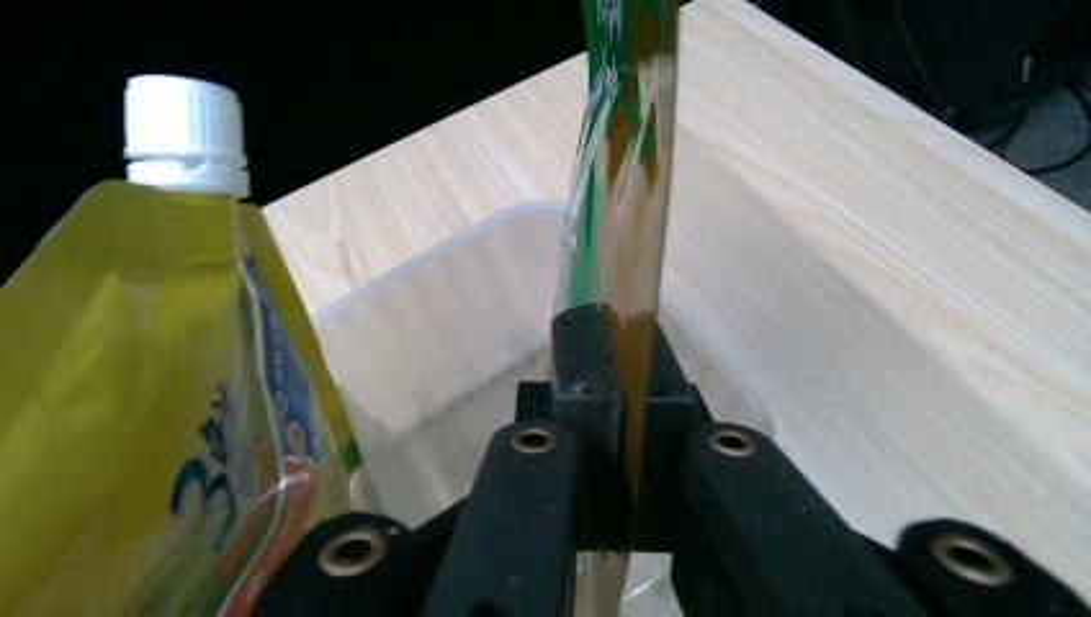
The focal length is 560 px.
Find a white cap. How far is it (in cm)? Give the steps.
Pixel: (183, 111)
Edges: (186, 78), (186, 188)
Size in pixels = 188 − 78 = 110 px
Actual size ≈ 2.1 cm
Depth = focal length × actual size ÷ size in pixels = 560 × 2.1 ÷ 110 = 10.7 cm
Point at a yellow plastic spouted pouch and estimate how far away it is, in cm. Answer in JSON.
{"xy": [171, 469], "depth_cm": 9.4}
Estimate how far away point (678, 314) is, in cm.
18.4
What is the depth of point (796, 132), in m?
0.343
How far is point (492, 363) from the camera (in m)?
0.279
